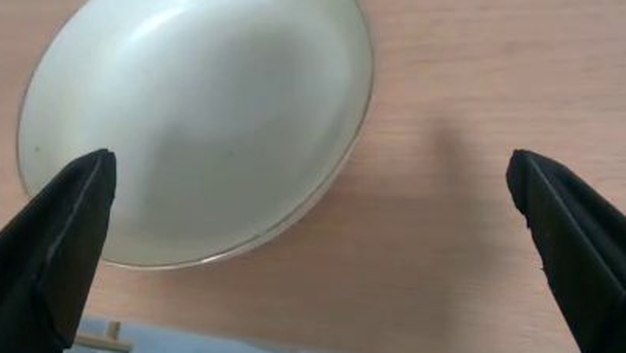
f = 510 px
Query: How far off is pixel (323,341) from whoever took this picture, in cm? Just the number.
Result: 15.8
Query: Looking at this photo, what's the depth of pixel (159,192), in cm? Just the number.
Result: 19.1
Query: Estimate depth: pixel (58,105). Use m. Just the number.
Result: 0.194
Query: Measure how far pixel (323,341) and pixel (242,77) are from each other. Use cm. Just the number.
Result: 10.9
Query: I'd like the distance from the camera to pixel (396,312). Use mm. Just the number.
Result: 159
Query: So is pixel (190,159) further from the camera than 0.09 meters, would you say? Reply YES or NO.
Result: YES.
